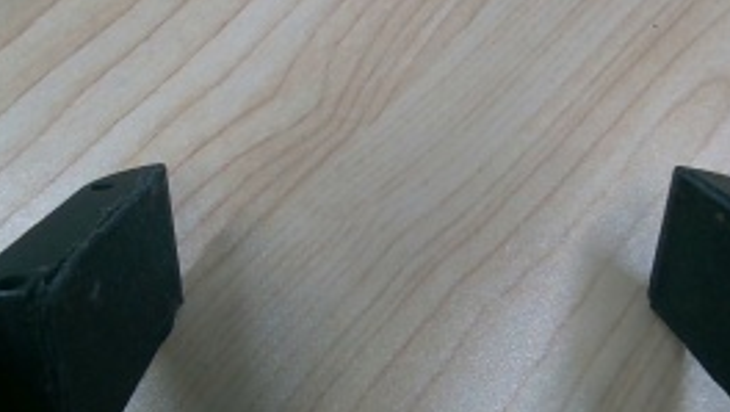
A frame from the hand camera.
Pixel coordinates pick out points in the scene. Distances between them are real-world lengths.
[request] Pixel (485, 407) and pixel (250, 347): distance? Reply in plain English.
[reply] Around 3.9 centimetres.
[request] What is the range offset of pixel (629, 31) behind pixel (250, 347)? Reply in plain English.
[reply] Something like 2.7 centimetres.
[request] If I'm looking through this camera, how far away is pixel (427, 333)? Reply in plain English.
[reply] That's 9.9 centimetres.
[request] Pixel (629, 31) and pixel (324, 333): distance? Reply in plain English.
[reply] 8.9 centimetres or so.
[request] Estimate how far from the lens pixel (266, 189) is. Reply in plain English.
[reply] 11.1 centimetres or so.
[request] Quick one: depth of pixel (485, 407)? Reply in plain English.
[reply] The camera is 9.4 centimetres from pixel (485, 407).
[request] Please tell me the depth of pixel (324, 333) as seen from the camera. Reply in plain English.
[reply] It's about 10.0 centimetres away.
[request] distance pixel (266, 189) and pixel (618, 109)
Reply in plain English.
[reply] ~7.0 centimetres
